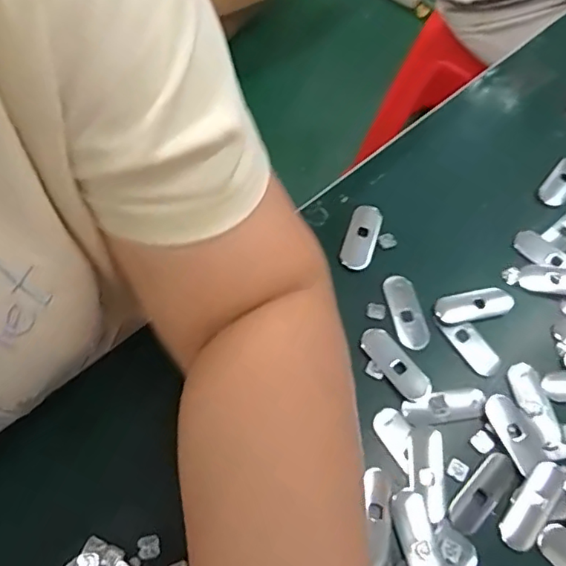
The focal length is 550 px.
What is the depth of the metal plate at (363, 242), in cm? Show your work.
Edge pixels: (371, 205), (351, 270)
Actual size ~ 4.6 cm
Size in pixels = sqrt((371 - 351)**2 + (270 - 205)**2) = 68 px
Distance = focal length * actual size / size in pixels = 550 * 4.6 / 68 = 37.2 cm
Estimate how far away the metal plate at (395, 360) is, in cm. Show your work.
Edge pixels: (365, 331), (423, 397)
Actual size ~ 5.3 cm
Size in pixels = sqrt((423 - 365)**2 + (397 - 331)**2) = 88 px
Distance = focal length * actual size / size in pixels = 550 * 5.3 / 88 = 33.1 cm
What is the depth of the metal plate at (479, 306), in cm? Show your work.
Edge pixels: (434, 314), (513, 298)
Actual size ~ 5.2 cm
Size in pixels = sqrt((513 - 434)**2 + (314 - 298)**2) = 81 px
Distance = focal length * actual size / size in pixels = 550 * 5.2 / 81 = 35.3 cm
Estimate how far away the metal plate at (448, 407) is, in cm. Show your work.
Edge pixels: (402, 413), (486, 399)
Actual size ~ 5.0 cm
Size in pixels = sqrt((486 - 402)**2 + (413 - 399)**2) = 85 px
Distance = focal length * actual size / size in pixels = 550 * 5.0 / 85 = 32.4 cm
